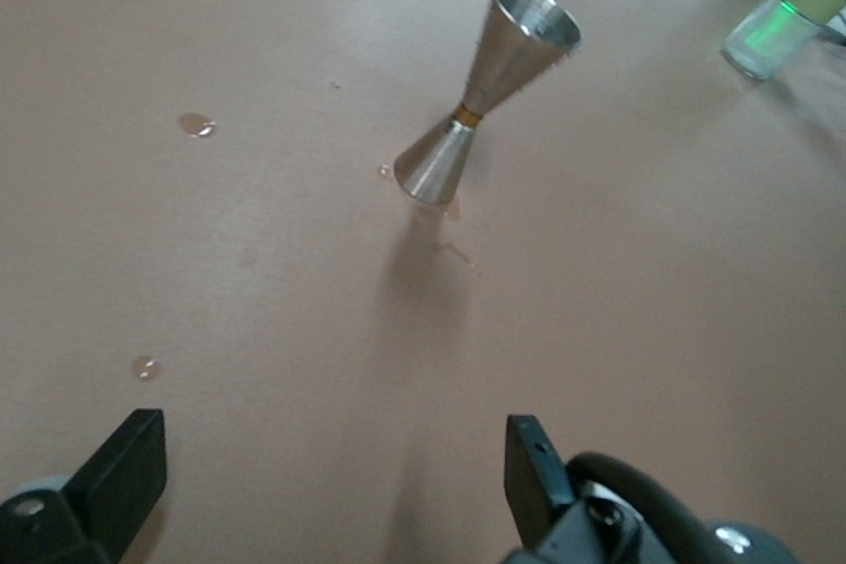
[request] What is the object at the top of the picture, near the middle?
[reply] A metal jigger
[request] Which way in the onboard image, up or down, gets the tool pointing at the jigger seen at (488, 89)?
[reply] up
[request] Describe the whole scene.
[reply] A metal double-ended jigger stands on a plain tan surface dotted with a few drops of clear liquid. Part of a clear glass or container with a green glow shows in the top right corner. Two black gripper fingers reach in from the bottom edge, with a black cable by the right one.
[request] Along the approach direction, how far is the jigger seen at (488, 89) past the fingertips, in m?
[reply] 0.13
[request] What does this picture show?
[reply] It shows a metal jigger on a tan surface with scattered liquid drops, seen from above a black gripper.
